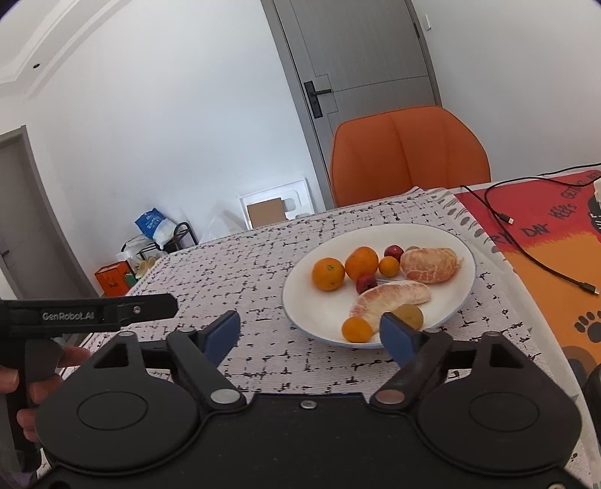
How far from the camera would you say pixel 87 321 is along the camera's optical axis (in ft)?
0.401

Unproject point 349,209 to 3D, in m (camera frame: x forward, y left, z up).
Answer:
(0.550, -0.082, 0.076)

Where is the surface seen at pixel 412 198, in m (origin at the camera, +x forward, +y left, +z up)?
(0.507, -0.198, 0.094)

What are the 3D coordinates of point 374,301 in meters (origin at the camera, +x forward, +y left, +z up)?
(0.266, -0.064, -0.052)

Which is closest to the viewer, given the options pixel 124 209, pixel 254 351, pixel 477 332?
pixel 477 332

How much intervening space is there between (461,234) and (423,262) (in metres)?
0.122

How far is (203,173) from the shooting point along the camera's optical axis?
70.60 inches

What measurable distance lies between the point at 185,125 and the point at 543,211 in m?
1.943

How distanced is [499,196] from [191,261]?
630 mm

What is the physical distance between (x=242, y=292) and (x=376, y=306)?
20.5 centimetres

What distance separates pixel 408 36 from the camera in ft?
4.122

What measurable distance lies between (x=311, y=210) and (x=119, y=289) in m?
1.890

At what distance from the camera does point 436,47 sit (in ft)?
3.793

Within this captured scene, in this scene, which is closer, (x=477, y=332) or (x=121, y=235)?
(x=477, y=332)

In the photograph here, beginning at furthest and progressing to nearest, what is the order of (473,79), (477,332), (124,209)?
1. (124,209)
2. (473,79)
3. (477,332)

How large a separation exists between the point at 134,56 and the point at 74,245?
1.816 m

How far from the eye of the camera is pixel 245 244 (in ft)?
1.802

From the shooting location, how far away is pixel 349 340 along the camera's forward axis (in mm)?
237

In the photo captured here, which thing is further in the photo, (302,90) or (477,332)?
(302,90)

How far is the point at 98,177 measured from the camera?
1.822 metres

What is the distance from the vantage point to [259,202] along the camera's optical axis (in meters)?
1.799

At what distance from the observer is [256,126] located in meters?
1.625

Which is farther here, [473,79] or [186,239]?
[186,239]
